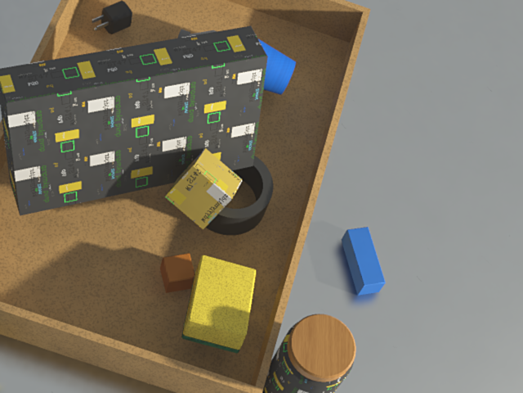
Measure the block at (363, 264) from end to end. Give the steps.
Physical span: about 8.6 cm
Edge pixels: (353, 228), (372, 292)
Span in the image = sqrt((372 - 353)^2 + (292 - 228)^2) = 67 px
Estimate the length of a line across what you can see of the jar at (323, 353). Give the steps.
Physical span: about 9.2 cm
Edge pixels: (275, 353), (355, 353)
Span in the image = 355 - 275 = 80 px
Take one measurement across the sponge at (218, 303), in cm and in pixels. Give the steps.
Physical span: about 7.1 cm
Edge pixels: (189, 297), (249, 310)
Span in the image = sqrt((249 - 189)^2 + (310 - 297)^2) = 61 px
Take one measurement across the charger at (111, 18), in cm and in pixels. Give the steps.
Physical span: about 3.7 cm
Edge pixels: (106, 6), (117, 31)
Span in the image = sqrt((117 - 106)^2 + (31 - 6)^2) = 27 px
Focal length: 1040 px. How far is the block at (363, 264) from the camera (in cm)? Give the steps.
Distance from the camera = focal length * physical span / span in the image = 1040 * 8.6 / 67 = 133.5 cm
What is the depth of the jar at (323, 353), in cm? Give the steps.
Distance from the camera = focal length * physical span / span in the image = 1040 * 9.2 / 80 = 119.6 cm
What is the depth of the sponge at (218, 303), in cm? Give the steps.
Distance from the camera = focal length * physical span / span in the image = 1040 * 7.1 / 61 = 121.0 cm
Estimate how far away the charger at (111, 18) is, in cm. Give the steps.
Distance from the camera = focal length * physical span / span in the image = 1040 * 3.7 / 27 = 142.5 cm
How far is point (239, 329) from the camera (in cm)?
117.8
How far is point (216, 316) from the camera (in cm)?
118.3
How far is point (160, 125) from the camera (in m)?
1.213
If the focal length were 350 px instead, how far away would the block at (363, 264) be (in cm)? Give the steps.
Distance from the camera = focal length * physical span / span in the image = 350 * 8.6 / 67 = 44.9 cm
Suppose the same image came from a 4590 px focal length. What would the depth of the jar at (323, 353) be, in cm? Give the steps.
Distance from the camera = focal length * physical span / span in the image = 4590 * 9.2 / 80 = 527.9 cm
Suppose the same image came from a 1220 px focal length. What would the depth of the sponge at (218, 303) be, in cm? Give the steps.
Distance from the camera = focal length * physical span / span in the image = 1220 * 7.1 / 61 = 142.0 cm
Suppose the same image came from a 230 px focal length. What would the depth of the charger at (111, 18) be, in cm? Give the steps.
Distance from the camera = focal length * physical span / span in the image = 230 * 3.7 / 27 = 31.5 cm
